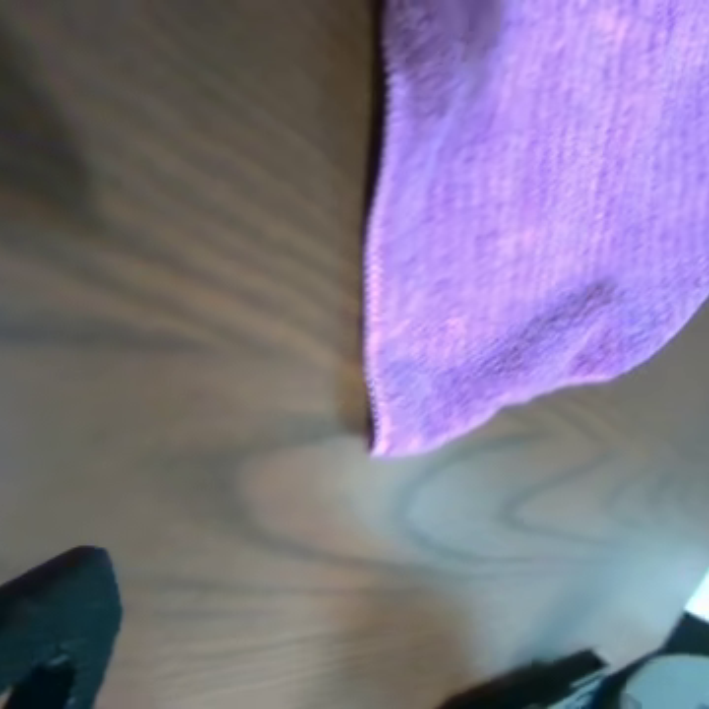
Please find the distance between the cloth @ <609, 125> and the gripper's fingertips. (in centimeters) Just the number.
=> 19.6
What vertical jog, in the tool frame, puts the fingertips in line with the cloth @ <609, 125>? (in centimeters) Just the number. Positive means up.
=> 4.6
